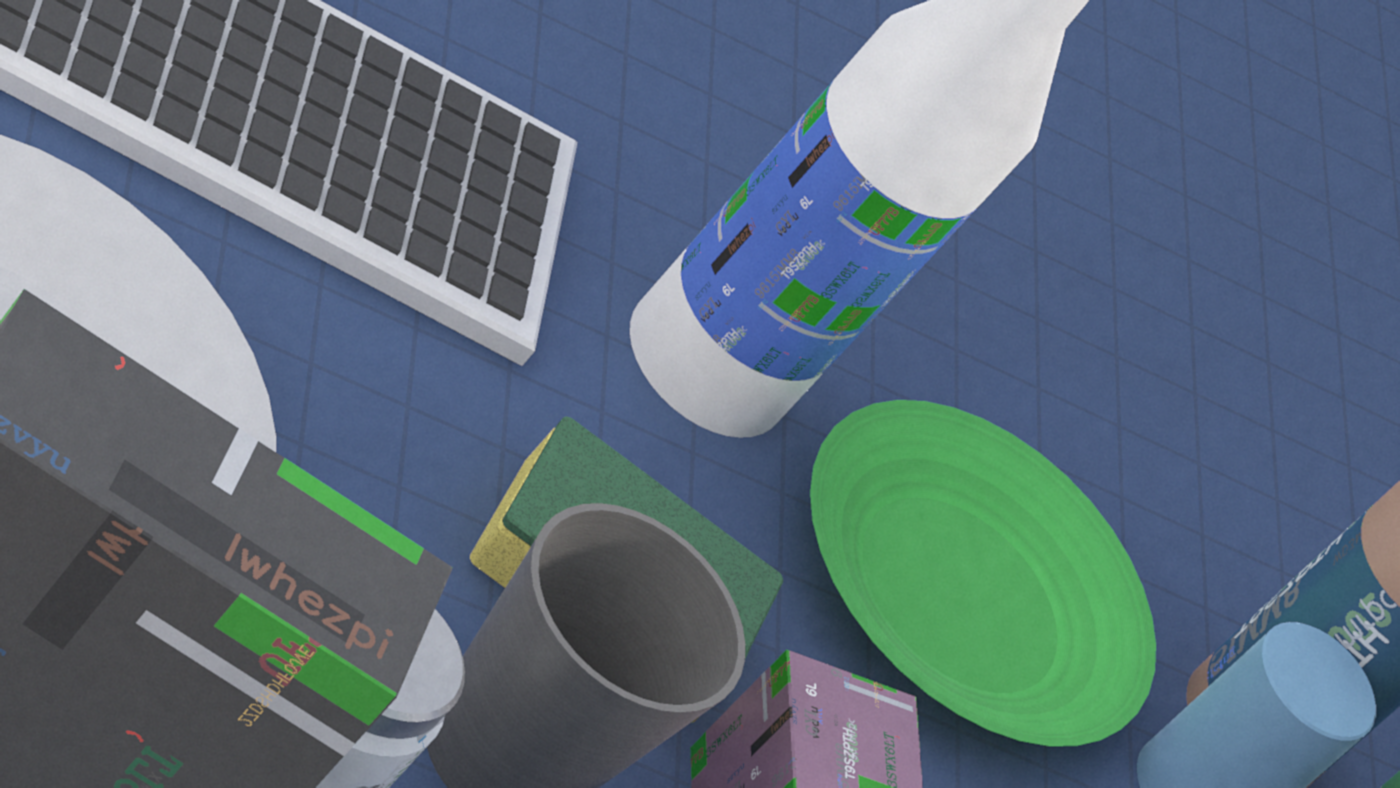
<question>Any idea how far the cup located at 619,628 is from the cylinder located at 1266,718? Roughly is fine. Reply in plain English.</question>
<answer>Measured in 3D, the distance from the cup located at 619,628 to the cylinder located at 1266,718 is 0.3 metres.</answer>
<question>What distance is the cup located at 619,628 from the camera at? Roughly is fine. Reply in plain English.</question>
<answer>Seen from the camera, the cup located at 619,628 lies at a depth of 1.8 metres.</answer>
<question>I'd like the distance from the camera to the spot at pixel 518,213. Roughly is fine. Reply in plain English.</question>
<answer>The photo places the spot at pixel 518,213 at a depth of 2.0 metres.</answer>
